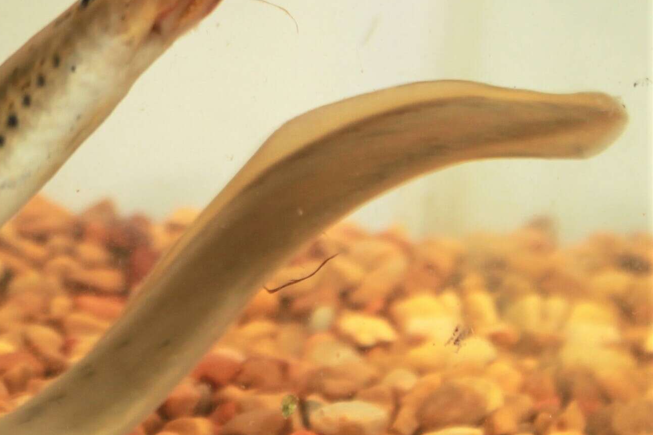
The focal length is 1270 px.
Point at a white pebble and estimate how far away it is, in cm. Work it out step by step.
Pixel: (350, 423)
Edge pixels: (310, 422), (388, 423)
Size in the image = √((388 - 310)² + (423 - 422)²) = 78 px
True size ≈ 1.3 cm
Depth = focal length × true size / size in the image = 1270 × 1.3 / 78 = 21.2 cm
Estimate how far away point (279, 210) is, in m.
0.173
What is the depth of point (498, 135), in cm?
16.9
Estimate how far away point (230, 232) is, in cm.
17.6
